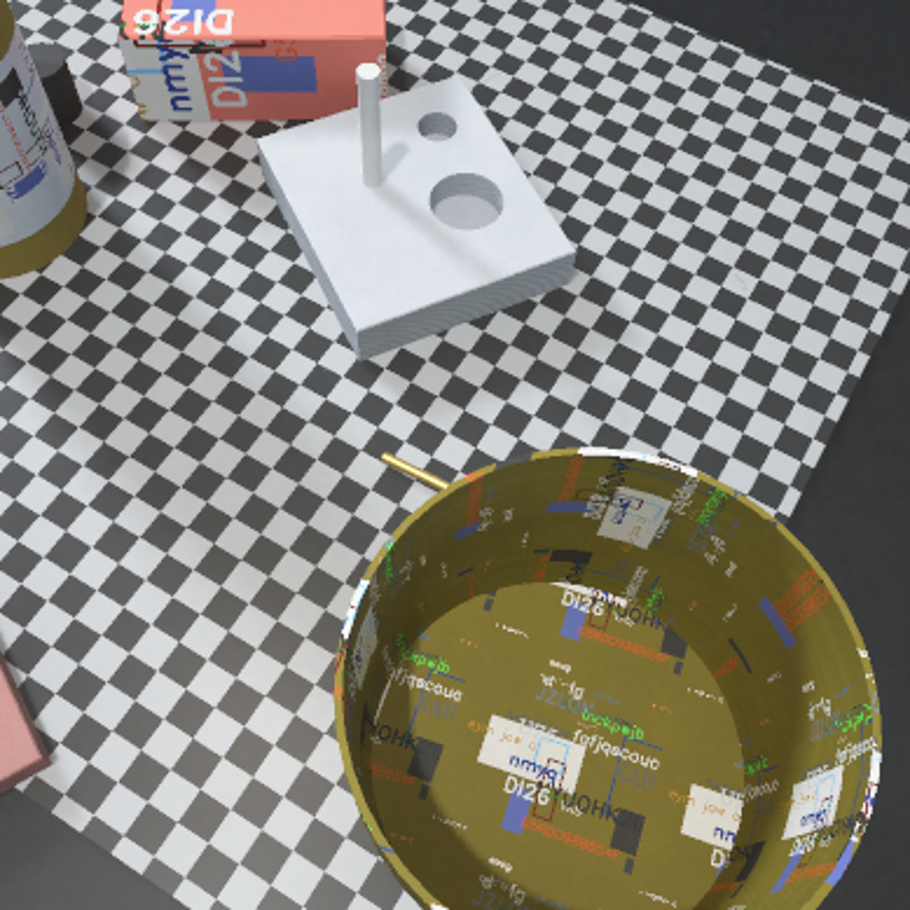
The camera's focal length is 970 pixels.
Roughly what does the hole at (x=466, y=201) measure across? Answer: 25 millimetres
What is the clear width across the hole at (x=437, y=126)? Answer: 14 millimetres
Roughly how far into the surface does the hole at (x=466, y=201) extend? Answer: 10 millimetres
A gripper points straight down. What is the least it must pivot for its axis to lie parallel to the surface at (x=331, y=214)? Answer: 90°
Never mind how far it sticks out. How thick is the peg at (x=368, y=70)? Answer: 7 millimetres
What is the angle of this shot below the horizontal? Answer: 61°
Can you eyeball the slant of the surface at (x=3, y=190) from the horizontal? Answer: 90°
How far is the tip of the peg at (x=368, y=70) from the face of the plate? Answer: 44 millimetres
